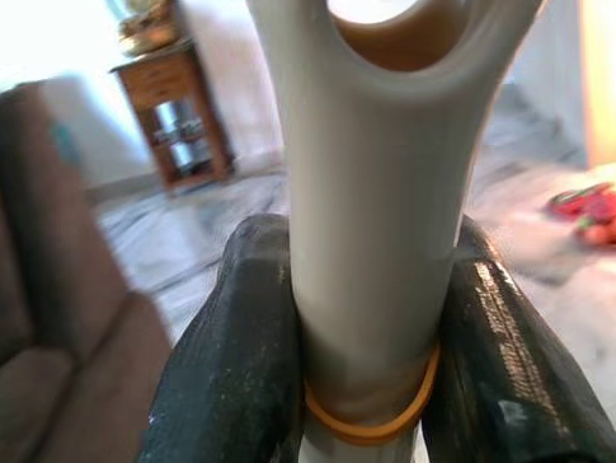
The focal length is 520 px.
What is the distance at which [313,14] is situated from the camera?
0.07 meters

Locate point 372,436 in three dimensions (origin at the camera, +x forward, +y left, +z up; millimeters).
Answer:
(73, -9, -28)

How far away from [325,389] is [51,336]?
783 millimetres

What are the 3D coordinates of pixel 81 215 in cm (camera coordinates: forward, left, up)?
(82.0, 35.7, 2.6)

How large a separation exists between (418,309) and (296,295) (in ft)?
0.05

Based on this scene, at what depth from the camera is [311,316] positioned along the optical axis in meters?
0.07

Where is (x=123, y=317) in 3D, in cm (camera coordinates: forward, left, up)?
(86.7, 30.5, -14.1)

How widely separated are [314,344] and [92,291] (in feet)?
2.67

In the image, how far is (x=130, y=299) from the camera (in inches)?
35.77

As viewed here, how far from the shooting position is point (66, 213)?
787 mm

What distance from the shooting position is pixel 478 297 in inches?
2.77

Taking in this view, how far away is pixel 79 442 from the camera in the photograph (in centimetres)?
72.5

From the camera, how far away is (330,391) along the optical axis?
69 mm

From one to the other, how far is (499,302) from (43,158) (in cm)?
82.4

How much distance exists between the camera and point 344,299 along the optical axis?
0.06 m

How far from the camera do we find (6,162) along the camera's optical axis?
0.73m
